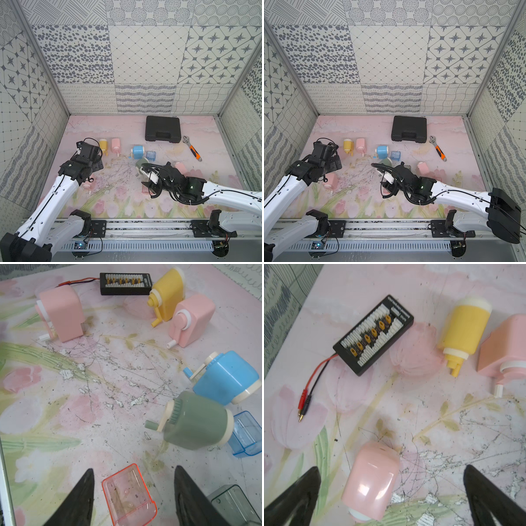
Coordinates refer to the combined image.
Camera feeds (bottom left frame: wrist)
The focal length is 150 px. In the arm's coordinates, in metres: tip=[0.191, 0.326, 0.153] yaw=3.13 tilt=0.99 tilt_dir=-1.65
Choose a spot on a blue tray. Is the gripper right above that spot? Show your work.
Blue tray: at (249, 434)
Going straight down, the gripper lands at: (124, 479)
Error right in the picture: about 0.216 m
Error up in the picture: about 0.066 m
Picture right, in the arm's axes = (cos(yaw), sin(yaw)) = (cos(3.13), sin(3.13)) = (-1.000, 0.012)
Picture up, in the arm's axes = (-sin(yaw), cos(yaw)) = (-0.012, -1.000)
Move = error right * picture right + error up * picture up = 0.216 * (-1.000, 0.012) + 0.066 * (-0.012, -1.000) = (-0.217, -0.063) m
Target = tip + move = (0.191, 0.326) + (-0.217, -0.063) = (-0.026, 0.263) m
Distance to move = sqrt((-0.217)^2 + (-0.063)^2) = 0.226 m
Lined up (within 0.02 m)? 0.226 >= 0.02, so no
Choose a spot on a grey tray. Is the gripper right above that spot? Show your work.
Grey tray: at (233, 504)
Going straight down, the gripper lands at: (124, 479)
Error right in the picture: about 0.159 m
Error up in the picture: about -0.028 m
Picture right, in the arm's axes = (cos(yaw), sin(yaw)) = (cos(3.13), sin(3.13)) = (-1.000, 0.012)
Picture up, in the arm's axes = (-sin(yaw), cos(yaw)) = (-0.012, -1.000)
Move = error right * picture right + error up * picture up = 0.159 * (-1.000, 0.012) + (-0.028) * (-0.012, -1.000) = (-0.159, 0.030) m
Target = tip + move = (0.191, 0.326) + (-0.159, 0.030) = (0.032, 0.356) m
Distance to move = sqrt((-0.159)^2 + 0.030^2) = 0.162 m
Lined up (within 0.02 m)? 0.162 >= 0.02, so no
